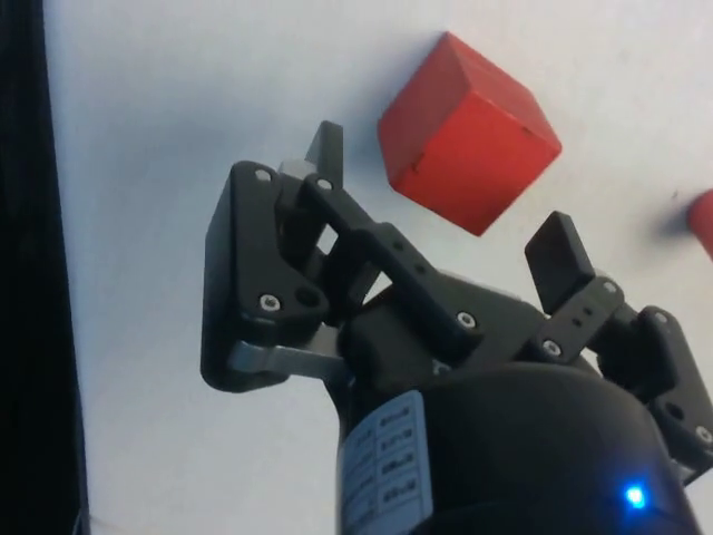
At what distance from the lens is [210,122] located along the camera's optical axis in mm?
298

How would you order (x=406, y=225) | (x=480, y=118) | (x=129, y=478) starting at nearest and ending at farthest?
(x=480, y=118), (x=406, y=225), (x=129, y=478)

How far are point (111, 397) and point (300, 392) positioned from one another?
0.113 m

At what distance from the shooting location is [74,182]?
31.3cm

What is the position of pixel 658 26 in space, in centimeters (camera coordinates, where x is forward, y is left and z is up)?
(28.4, -12.5, 10.5)

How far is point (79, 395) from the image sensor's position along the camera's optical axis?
1.348ft

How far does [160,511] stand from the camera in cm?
49.9

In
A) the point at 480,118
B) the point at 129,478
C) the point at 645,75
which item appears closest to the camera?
the point at 480,118

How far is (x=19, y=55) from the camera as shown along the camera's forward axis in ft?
0.893

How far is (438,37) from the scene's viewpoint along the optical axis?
280mm

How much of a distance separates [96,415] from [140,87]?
0.225 meters

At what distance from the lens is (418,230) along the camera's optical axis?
346mm

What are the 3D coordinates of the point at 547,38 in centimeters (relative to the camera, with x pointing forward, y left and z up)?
(28.4, -7.9, 10.0)

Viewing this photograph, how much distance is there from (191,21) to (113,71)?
0.040 meters

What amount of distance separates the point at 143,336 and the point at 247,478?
0.502 ft

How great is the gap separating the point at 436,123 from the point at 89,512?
39.6 centimetres

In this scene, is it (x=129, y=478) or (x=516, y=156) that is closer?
(x=516, y=156)

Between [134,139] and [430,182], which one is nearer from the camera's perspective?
[430,182]

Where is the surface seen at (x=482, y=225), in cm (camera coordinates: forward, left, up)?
(28.2, -5.2, 2.2)

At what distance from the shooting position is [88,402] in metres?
0.414

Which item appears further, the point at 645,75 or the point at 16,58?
the point at 645,75

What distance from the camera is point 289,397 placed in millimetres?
425

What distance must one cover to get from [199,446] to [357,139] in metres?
0.248
